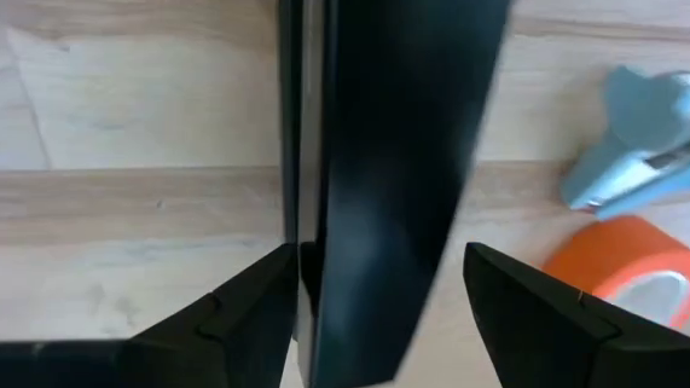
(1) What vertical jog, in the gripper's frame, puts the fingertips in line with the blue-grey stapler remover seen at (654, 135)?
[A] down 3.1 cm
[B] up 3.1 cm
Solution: B
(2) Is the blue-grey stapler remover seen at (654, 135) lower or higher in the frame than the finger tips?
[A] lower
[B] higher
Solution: B
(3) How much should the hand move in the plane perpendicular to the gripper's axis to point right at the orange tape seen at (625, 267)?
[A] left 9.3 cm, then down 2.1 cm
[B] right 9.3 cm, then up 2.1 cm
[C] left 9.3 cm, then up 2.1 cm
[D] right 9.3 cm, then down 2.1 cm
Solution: D
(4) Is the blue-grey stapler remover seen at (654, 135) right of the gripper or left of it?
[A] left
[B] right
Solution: B
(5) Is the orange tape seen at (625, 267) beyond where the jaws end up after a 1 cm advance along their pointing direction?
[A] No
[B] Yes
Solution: B
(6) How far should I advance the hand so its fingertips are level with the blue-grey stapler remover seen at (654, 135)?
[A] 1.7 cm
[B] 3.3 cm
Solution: A
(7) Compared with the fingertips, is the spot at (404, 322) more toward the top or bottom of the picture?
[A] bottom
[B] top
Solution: A
